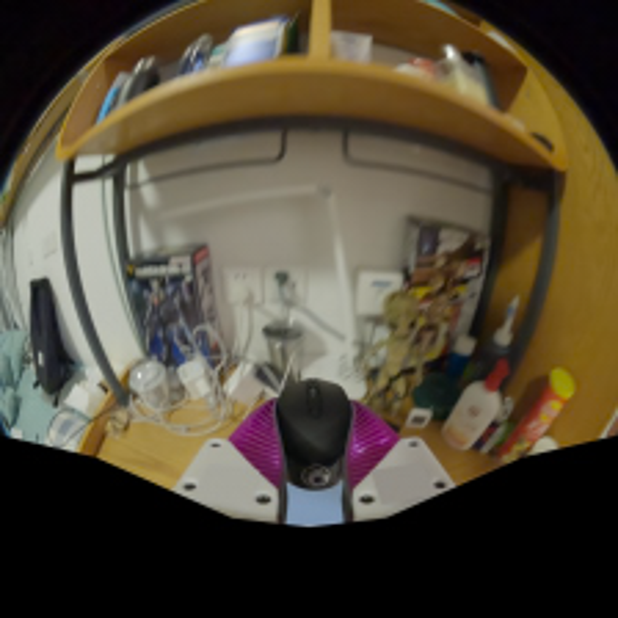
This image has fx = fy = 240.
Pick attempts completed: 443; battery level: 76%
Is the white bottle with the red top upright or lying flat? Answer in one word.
Upright

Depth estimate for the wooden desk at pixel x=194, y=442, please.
About 14.7 inches.

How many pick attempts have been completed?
443 attempts

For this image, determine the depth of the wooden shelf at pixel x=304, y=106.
About 9.1 inches from the camera.

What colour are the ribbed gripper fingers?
Purple or magenta

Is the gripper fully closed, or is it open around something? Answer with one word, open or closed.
Open

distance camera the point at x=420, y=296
17.9 inches.

